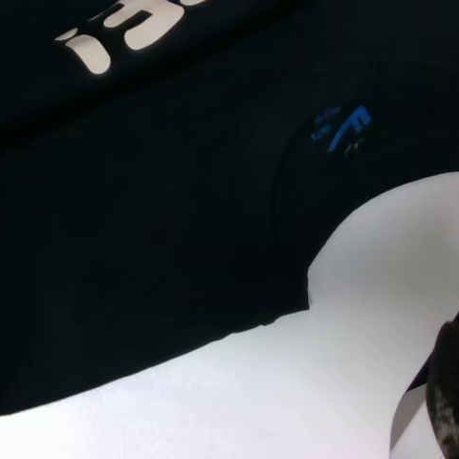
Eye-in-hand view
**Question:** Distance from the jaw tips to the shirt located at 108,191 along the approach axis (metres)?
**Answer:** The approach-axis offset between the TCP and the shirt located at 108,191 is 0.190 metres.

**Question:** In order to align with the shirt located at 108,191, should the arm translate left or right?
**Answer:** The lateral correction needed for the shirt located at 108,191 is to the left.

